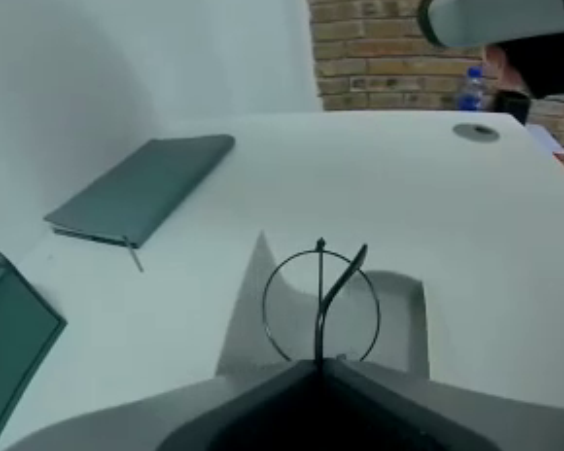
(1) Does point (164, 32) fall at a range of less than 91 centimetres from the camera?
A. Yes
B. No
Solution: A
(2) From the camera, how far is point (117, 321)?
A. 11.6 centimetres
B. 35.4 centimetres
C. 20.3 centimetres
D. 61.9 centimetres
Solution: C
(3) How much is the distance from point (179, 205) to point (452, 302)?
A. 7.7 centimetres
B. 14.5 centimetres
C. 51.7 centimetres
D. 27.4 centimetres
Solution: D
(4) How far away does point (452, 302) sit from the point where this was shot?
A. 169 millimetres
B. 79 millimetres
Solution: A
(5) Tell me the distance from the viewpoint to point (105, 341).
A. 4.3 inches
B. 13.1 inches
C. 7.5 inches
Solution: C
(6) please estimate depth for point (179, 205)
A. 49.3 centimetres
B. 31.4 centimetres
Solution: B
